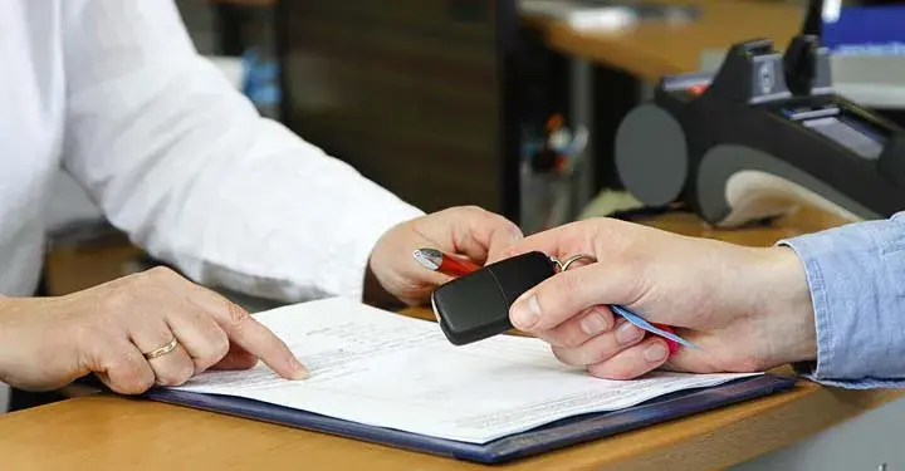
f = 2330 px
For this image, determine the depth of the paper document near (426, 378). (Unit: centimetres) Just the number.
125.8
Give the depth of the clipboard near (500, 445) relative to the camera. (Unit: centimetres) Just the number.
112.5
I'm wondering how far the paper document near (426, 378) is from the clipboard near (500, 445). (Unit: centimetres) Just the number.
14.0
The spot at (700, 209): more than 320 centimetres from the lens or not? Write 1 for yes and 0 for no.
0
